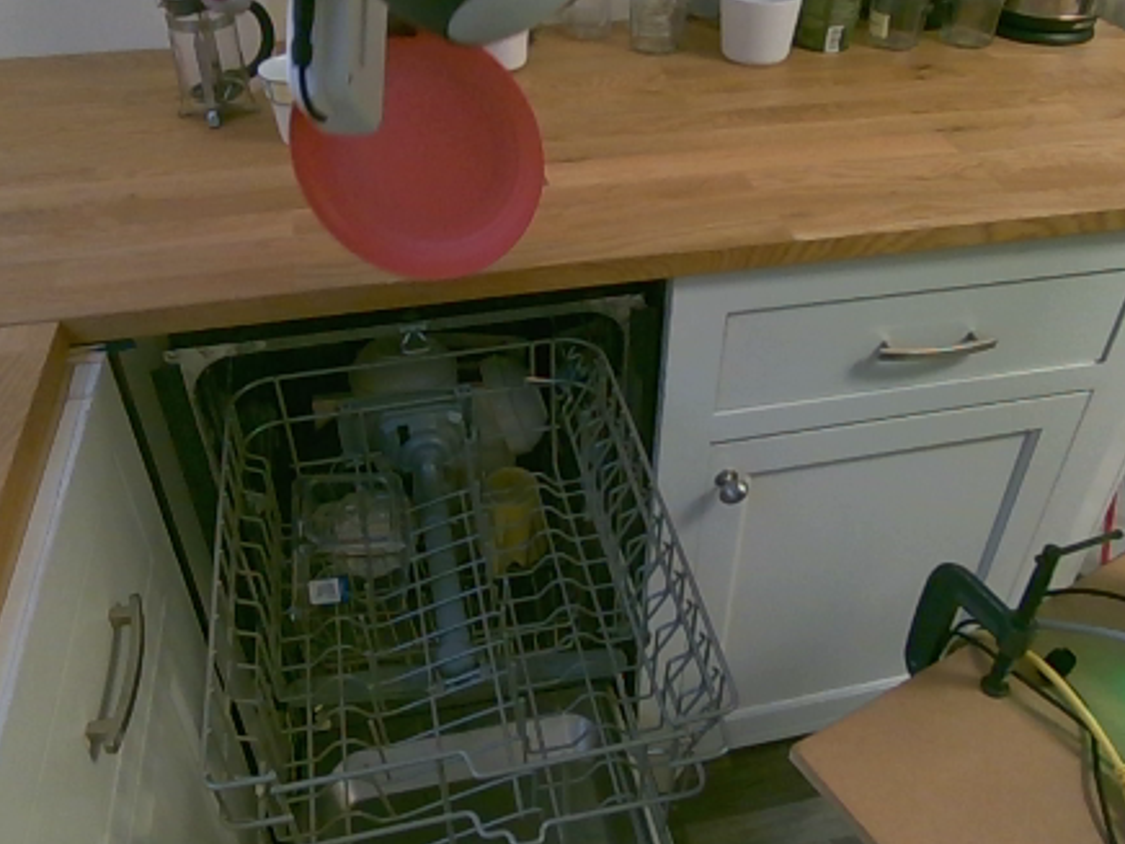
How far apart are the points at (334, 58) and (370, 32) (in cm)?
5.7
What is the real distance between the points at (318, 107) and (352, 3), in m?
0.060
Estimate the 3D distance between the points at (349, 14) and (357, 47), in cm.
2.7
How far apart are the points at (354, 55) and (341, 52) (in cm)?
2.8
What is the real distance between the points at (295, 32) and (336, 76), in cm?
3.1
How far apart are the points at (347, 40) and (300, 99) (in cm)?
4.5
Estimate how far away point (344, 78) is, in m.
0.567
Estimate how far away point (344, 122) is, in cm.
60.5
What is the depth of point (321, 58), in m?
0.557
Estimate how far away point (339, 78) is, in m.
0.561
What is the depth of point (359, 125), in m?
0.607
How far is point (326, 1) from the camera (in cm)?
55.7
